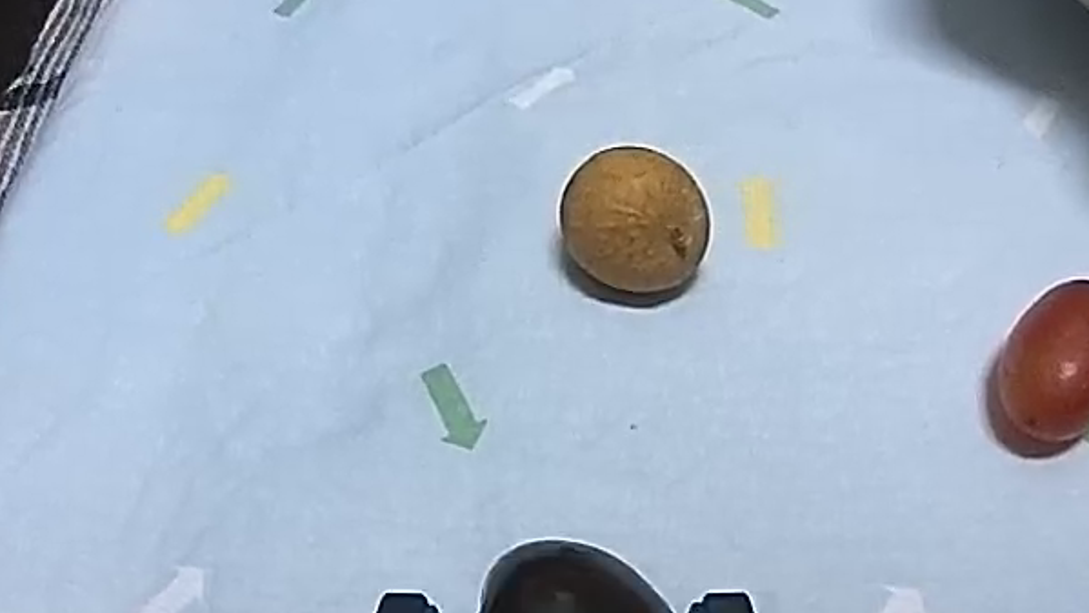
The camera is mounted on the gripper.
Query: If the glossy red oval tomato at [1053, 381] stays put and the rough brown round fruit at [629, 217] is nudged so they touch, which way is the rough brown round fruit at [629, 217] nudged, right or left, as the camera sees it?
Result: Right
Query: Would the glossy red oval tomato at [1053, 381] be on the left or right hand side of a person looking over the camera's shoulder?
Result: Right
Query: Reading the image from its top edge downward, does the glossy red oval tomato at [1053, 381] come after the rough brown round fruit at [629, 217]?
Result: Yes
